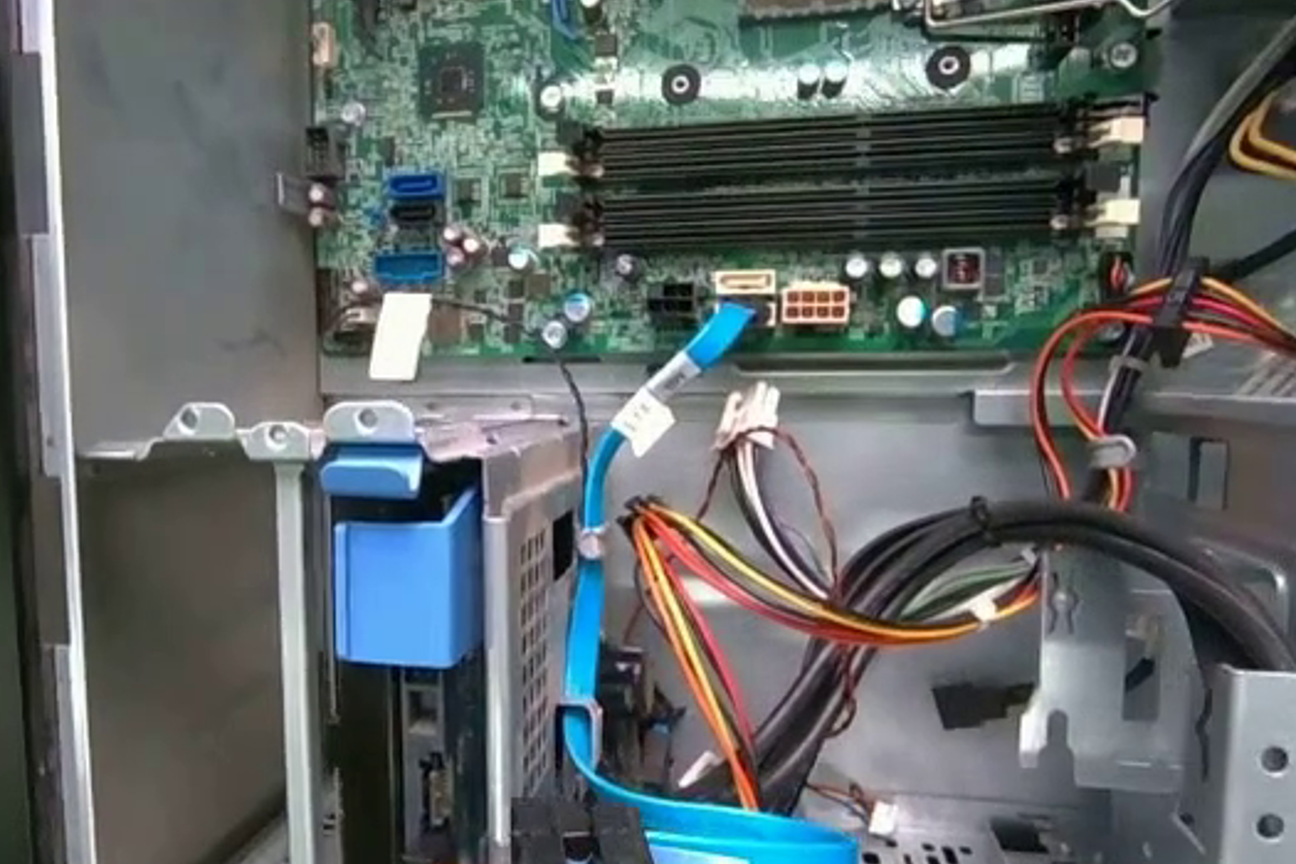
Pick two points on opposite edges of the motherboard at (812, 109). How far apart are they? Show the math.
Physical span ≈ 23.8 cm
Edge pixels: (317, 109), (1144, 109)
Span in the image = 1144 - 317 = 827 px
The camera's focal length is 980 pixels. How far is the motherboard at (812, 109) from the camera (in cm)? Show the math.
Distance = focal length × physical span / span in the image = 980 × 23.8 / 827 = 28.2 cm
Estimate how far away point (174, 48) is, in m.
0.252
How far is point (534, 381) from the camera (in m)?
0.318
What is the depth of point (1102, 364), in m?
0.271
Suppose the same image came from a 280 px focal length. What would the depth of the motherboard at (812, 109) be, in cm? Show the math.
Distance = focal length × physical span / span in the image = 280 × 23.8 / 827 = 8.1 cm
